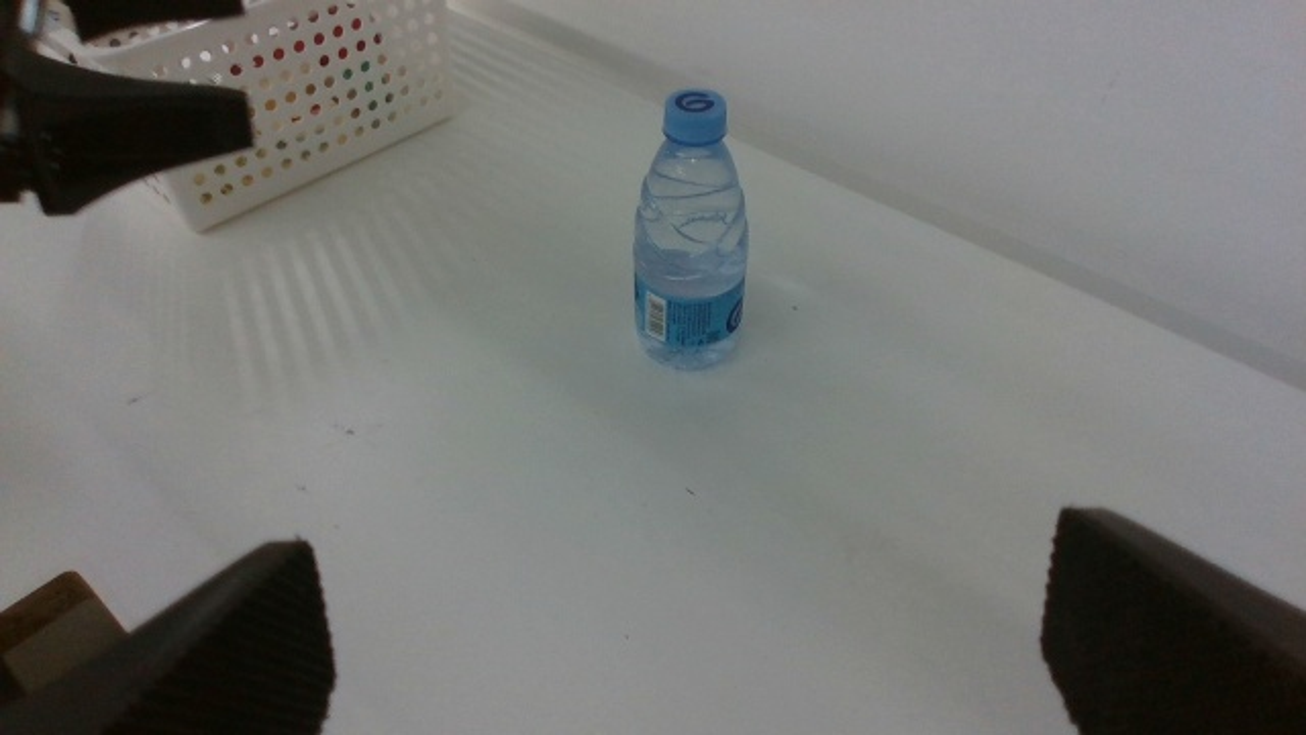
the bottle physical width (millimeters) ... 63
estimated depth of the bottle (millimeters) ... 505
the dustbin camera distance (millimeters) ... 670
